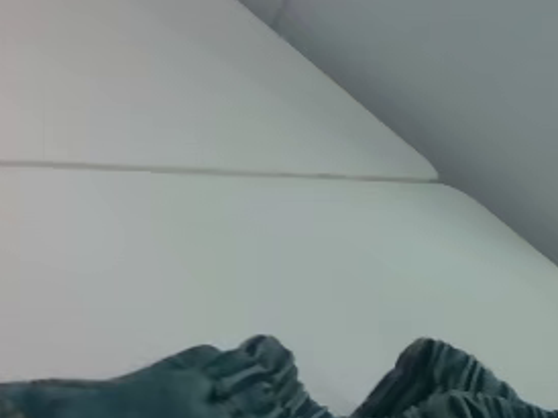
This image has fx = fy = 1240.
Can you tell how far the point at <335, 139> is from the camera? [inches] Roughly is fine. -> The point at <335, 139> sits 34 inches from the camera.
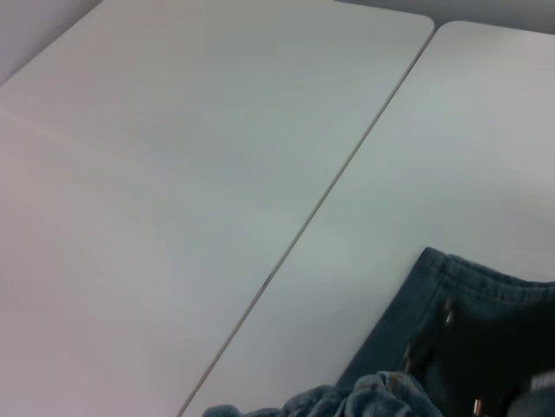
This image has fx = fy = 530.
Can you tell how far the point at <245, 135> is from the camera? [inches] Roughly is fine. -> The point at <245, 135> sits 27 inches from the camera.
